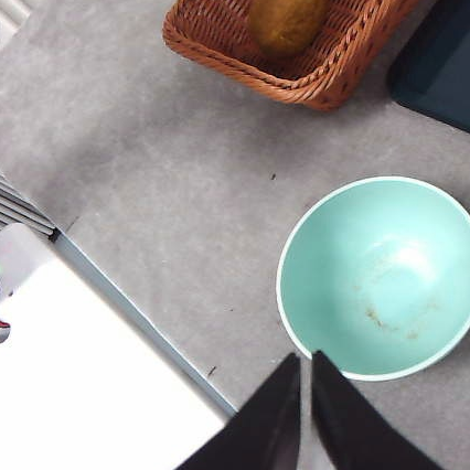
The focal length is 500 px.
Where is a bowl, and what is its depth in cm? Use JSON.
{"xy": [381, 269], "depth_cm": 32.8}
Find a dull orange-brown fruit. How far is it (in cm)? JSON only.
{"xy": [286, 18], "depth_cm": 38.6}
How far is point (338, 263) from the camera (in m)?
0.334
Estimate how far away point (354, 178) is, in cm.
37.2
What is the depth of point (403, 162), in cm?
36.0
